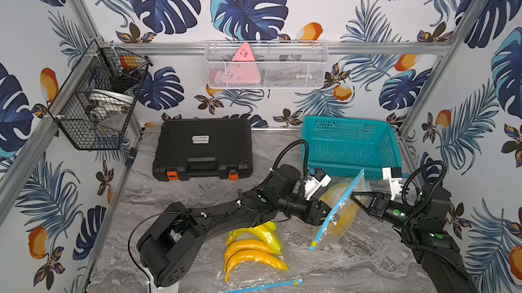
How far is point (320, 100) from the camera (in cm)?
115.6
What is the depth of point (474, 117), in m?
0.865
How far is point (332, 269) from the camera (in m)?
0.863
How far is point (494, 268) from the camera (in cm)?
78.6
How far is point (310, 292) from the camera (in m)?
0.824
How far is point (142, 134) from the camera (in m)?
1.251
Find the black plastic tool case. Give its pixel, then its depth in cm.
(186, 143), 110.1 cm
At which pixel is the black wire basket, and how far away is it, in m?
(92, 112), 0.858 m
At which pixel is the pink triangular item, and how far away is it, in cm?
(243, 66), 93.9 cm
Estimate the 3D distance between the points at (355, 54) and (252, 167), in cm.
55.1
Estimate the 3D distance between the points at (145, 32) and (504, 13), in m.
1.058
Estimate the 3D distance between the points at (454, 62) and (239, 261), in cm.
98.8
